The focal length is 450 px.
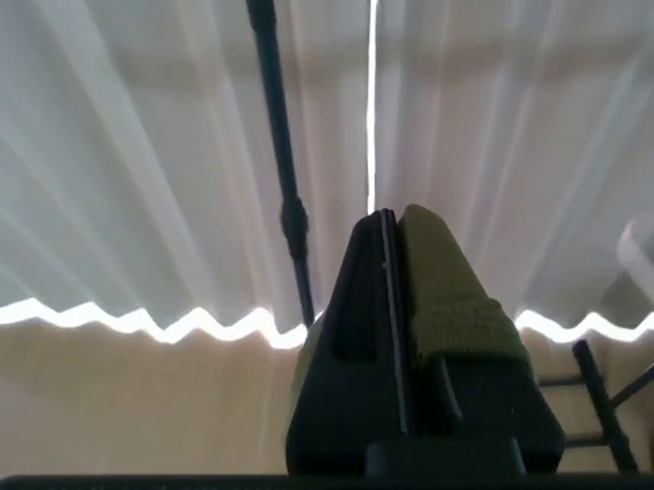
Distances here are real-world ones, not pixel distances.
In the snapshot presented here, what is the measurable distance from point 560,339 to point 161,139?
3.803ft

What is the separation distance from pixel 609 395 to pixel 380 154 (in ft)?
3.063

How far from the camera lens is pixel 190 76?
723 millimetres

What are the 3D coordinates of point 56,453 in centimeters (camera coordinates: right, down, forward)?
(-70.6, 54.9, 123.1)

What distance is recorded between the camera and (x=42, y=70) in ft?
2.390

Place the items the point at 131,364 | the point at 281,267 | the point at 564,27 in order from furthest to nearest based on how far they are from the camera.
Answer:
the point at 131,364 → the point at 281,267 → the point at 564,27

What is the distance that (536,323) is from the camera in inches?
49.07

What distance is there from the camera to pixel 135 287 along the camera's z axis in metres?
1.246

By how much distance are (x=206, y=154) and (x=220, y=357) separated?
713 mm

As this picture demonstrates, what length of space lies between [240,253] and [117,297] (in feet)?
1.465

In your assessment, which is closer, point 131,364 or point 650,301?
point 650,301

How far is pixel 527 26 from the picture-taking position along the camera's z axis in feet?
1.984

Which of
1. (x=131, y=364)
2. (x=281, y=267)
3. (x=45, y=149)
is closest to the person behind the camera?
(x=45, y=149)

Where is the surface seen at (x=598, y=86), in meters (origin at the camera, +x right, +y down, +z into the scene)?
(0.420, -0.247, 0.663)

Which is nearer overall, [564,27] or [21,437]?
[564,27]

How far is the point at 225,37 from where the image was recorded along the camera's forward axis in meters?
0.649

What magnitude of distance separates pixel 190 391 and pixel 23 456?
434mm

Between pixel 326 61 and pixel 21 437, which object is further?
pixel 21 437

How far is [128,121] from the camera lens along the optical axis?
792 millimetres

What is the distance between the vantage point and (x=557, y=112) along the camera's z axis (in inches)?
27.98

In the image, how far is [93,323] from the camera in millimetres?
1451

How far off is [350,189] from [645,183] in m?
0.566

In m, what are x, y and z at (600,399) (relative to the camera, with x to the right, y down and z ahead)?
(0.721, 0.410, 1.129)
